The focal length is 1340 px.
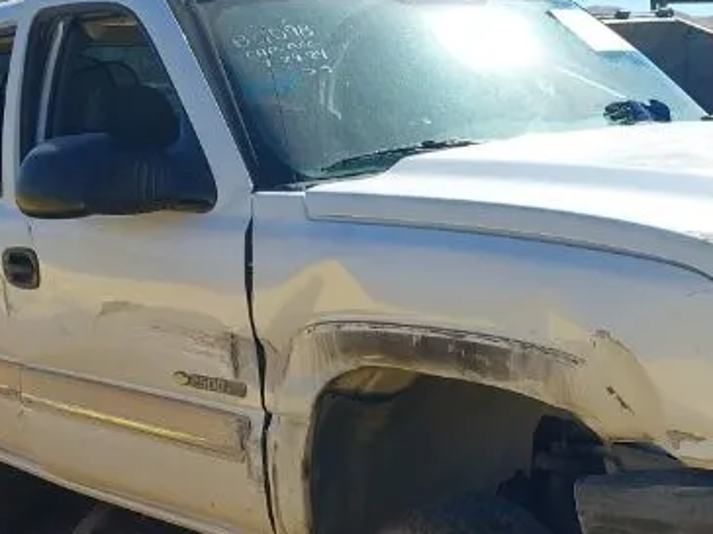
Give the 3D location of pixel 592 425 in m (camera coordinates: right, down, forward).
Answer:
(0.45, 0.30, 2.52)

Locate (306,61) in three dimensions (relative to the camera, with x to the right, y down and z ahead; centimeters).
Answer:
(-13, -55, 368)

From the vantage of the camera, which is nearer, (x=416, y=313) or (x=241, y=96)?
(x=416, y=313)

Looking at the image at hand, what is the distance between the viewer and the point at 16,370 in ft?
14.3

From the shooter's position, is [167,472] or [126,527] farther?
[126,527]

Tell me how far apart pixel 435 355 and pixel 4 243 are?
1946 millimetres

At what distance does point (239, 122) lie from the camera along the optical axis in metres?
3.46

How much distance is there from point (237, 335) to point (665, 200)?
1.19 m

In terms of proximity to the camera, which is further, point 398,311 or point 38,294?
point 38,294

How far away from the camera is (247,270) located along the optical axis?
3.29 meters

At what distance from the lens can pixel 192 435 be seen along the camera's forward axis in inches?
141

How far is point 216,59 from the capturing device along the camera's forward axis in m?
3.59

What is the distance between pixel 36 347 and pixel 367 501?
52.3 inches

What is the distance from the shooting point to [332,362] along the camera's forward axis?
307cm

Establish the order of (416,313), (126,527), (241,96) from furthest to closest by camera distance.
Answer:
(126,527)
(241,96)
(416,313)

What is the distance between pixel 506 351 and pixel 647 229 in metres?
0.38

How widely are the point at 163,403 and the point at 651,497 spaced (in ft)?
5.52

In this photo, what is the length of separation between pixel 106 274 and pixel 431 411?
3.36 feet

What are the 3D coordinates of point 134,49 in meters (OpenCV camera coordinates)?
(-0.67, -0.66, 4.28)

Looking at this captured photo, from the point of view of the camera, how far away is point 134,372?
3.75 metres

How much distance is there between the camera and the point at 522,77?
3.91 metres

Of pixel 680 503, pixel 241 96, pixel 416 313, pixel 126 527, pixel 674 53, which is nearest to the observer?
pixel 680 503

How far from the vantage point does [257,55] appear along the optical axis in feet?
12.0
